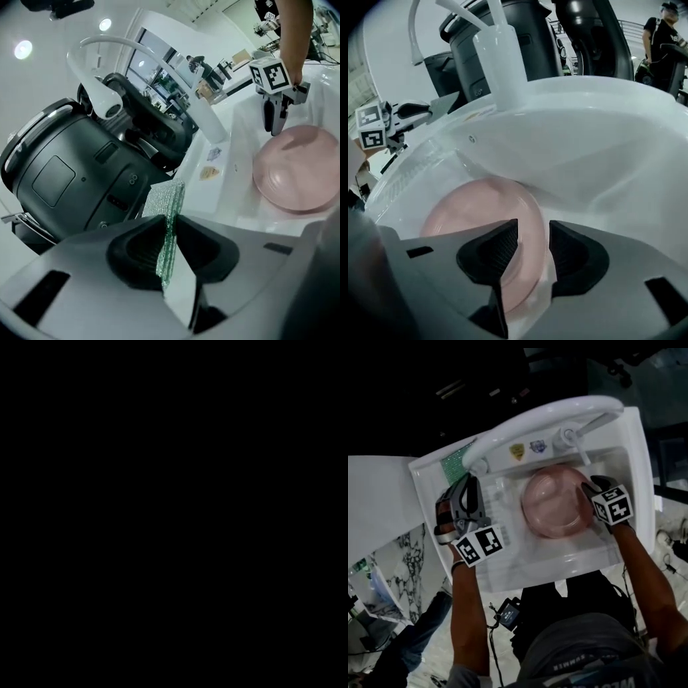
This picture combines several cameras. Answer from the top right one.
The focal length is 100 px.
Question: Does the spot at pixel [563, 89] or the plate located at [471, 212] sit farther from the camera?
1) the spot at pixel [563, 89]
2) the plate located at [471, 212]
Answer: 2

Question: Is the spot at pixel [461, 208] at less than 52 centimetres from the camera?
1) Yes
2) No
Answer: 1

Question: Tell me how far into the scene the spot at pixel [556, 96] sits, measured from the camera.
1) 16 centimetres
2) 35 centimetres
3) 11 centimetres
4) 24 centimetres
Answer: 3

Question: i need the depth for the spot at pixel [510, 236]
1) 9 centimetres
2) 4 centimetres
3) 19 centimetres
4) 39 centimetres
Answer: 1

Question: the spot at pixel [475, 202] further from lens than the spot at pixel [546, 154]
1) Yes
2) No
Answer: 1

